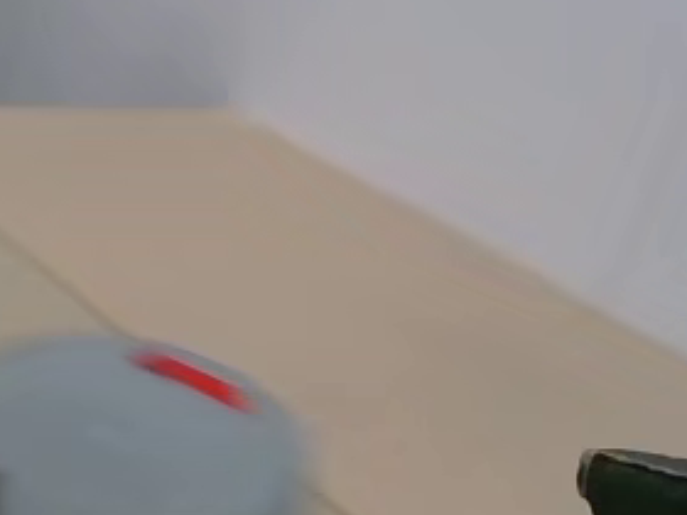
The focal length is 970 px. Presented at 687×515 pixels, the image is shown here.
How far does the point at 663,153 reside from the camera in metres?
0.73

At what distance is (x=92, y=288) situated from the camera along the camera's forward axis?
52.1 cm

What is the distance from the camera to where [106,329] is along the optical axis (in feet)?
1.59

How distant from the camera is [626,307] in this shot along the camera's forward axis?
750mm
